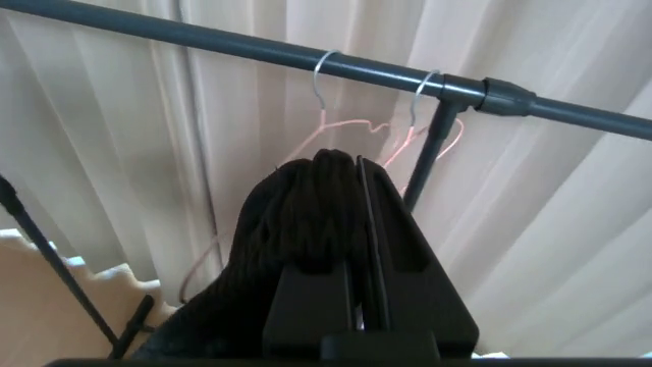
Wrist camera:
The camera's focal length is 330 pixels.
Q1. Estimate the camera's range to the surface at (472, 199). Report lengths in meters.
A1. 0.786 meters

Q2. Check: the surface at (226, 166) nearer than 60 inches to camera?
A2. Yes

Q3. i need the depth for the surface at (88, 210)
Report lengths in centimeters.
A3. 106.6 centimeters

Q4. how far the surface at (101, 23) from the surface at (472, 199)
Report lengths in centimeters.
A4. 76.2 centimeters

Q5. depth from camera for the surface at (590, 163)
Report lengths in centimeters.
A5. 65.8 centimeters

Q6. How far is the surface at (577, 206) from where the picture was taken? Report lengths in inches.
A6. 29.2 inches

